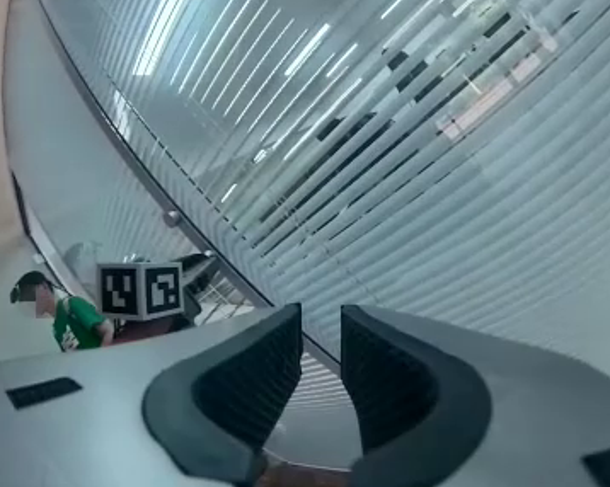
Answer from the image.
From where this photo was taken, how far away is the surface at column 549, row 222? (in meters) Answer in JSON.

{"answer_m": 0.231}

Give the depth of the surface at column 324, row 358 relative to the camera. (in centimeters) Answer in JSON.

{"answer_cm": 49.1}

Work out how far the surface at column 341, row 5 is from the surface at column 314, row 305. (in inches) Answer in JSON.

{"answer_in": 16.7}

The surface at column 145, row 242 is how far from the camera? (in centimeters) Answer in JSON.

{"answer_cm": 53.8}

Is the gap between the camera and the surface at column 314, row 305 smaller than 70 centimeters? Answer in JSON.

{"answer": true}

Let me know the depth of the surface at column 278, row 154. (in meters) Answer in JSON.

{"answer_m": 0.312}

